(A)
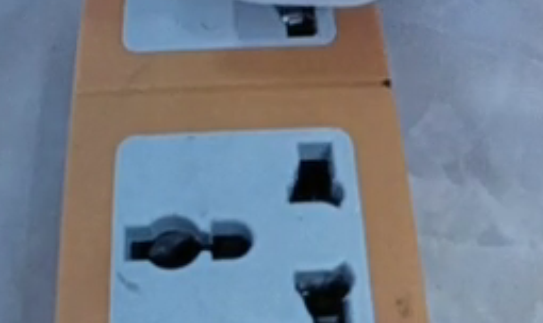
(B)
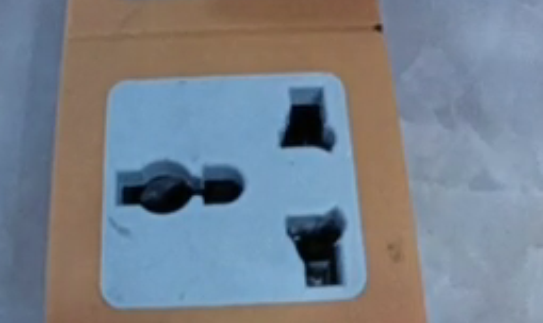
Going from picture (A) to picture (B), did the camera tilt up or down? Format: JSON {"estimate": "down"}
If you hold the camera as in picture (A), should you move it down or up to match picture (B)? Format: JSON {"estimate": "down"}
